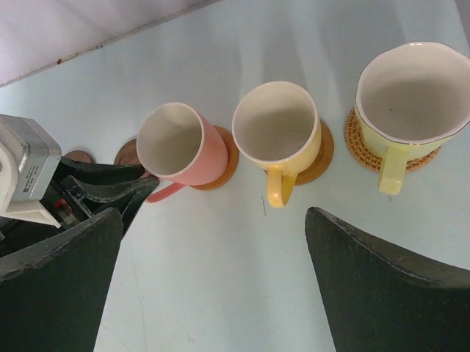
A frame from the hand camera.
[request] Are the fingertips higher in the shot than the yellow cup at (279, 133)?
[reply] nope
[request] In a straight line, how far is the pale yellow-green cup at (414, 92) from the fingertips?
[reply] 25.5cm
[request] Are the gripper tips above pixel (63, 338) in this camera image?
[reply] yep
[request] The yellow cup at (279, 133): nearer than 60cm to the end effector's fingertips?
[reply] yep
